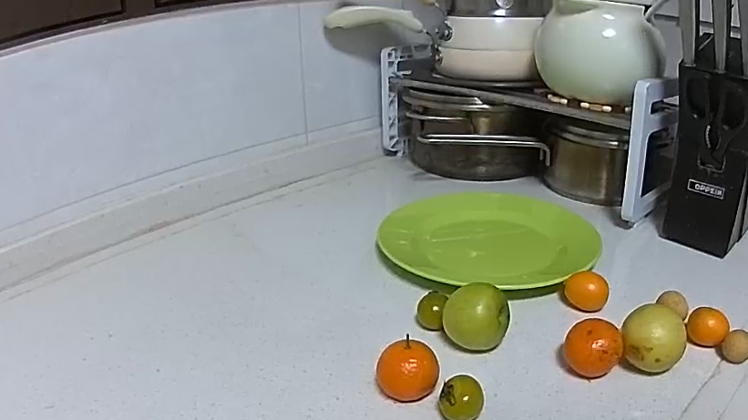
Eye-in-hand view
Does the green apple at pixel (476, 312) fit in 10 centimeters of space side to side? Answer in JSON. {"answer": true}
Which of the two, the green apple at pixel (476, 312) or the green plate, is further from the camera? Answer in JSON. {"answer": "green plate"}
